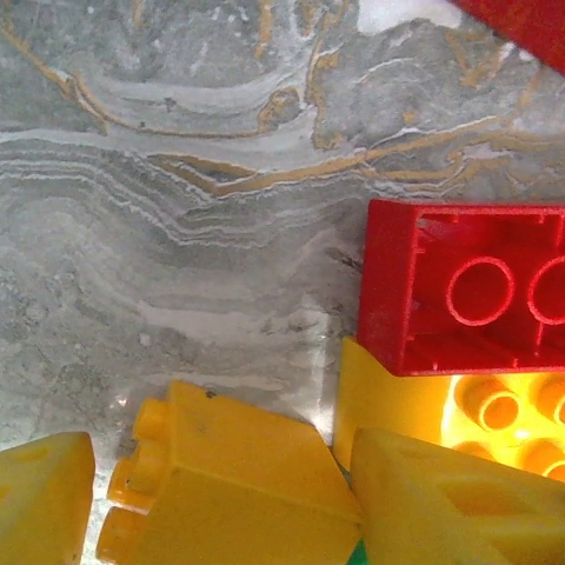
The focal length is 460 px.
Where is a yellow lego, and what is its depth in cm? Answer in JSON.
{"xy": [227, 482], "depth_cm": 7.8}
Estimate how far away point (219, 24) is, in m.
0.089
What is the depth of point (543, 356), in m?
0.089
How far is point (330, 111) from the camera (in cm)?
9.5
